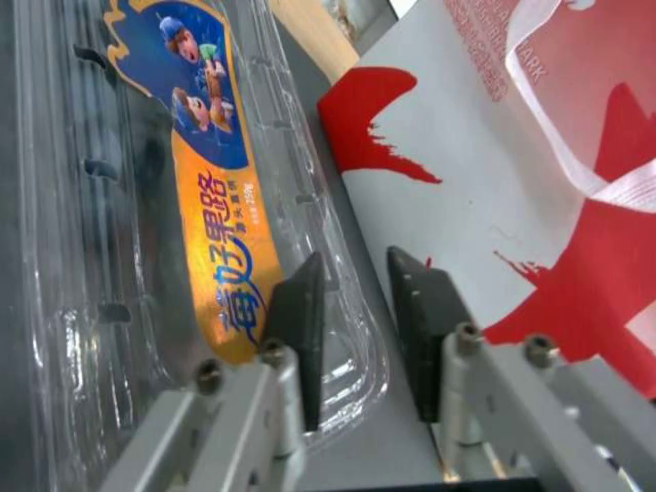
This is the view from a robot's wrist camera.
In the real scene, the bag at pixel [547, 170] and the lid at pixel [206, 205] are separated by 22 centimeters, point to point.
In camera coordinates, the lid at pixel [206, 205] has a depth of 11 centimeters.
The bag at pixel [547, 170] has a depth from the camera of 22 centimeters.
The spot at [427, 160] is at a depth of 27 centimeters.
